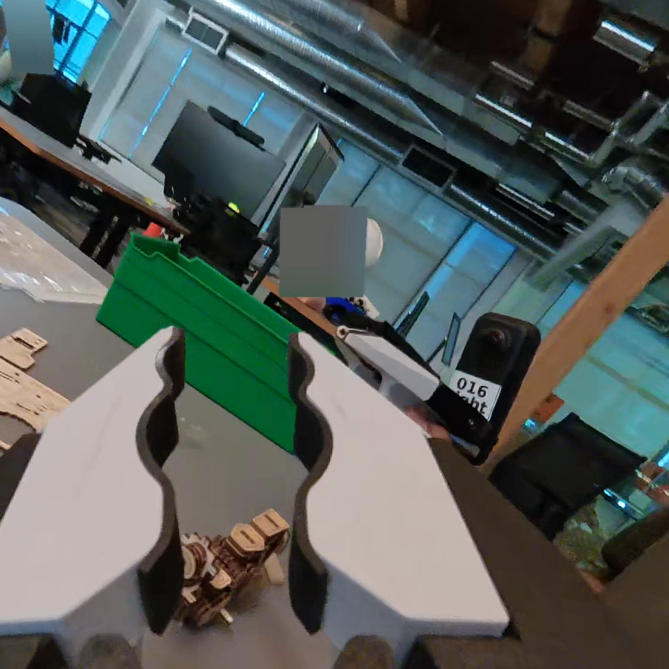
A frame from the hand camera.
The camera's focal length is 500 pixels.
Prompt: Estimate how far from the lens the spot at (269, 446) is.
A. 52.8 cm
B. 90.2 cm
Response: A. 52.8 cm

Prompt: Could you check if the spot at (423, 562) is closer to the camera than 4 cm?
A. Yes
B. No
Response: B. No

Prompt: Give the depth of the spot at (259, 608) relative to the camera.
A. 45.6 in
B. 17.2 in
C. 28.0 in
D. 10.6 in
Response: D. 10.6 in

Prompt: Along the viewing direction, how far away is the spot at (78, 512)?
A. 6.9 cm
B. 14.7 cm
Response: A. 6.9 cm

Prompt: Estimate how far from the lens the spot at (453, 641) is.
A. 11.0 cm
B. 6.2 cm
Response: B. 6.2 cm

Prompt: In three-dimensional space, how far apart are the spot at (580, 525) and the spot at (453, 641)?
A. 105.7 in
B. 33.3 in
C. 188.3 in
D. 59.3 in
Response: C. 188.3 in

